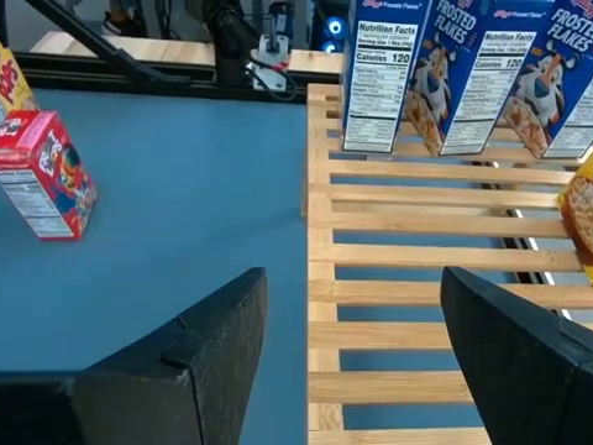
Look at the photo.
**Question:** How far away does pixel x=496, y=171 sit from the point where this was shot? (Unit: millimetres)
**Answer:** 304 mm, roughly.

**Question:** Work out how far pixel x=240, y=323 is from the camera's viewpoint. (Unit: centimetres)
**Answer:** It's roughly 8.0 cm from the lens.

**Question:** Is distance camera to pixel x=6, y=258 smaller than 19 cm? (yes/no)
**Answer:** no

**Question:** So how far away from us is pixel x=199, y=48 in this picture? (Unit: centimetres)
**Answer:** Looks like 75.5 cm.

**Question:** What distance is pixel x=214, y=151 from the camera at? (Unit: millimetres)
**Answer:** The camera is 568 mm from pixel x=214, y=151.

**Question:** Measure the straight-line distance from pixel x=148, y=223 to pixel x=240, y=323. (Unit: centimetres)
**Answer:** That's roughly 43.0 cm.

